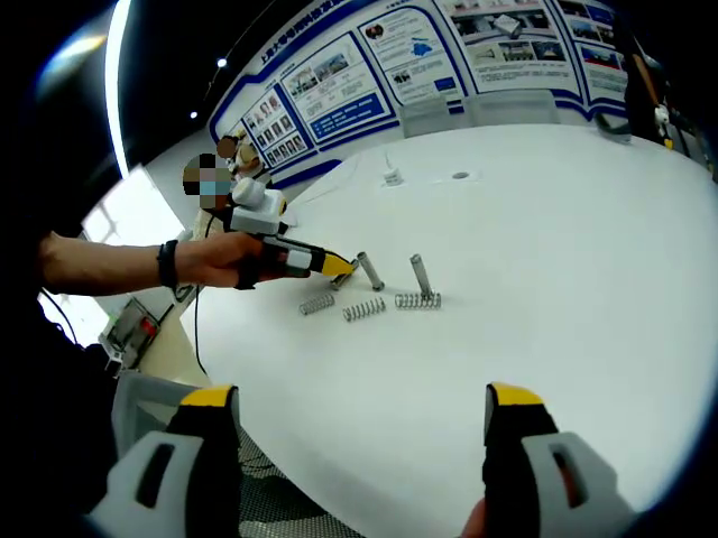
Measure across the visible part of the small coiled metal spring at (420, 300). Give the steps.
Actual size ≈ 5.2 cm
Edge pixels: (395, 300), (440, 300)
Apparent size = 440 - 395 = 45 px
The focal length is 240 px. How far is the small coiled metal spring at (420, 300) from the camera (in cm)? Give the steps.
Depth = focal length × actual size / apparent size = 240 × 5.2 / 45 = 27.7 cm
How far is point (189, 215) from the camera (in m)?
3.426
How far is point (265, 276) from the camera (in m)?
0.312
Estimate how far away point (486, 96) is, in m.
0.659
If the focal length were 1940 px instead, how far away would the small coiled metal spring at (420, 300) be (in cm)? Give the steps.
Depth = focal length × actual size / apparent size = 1940 × 5.2 / 45 = 224.2 cm
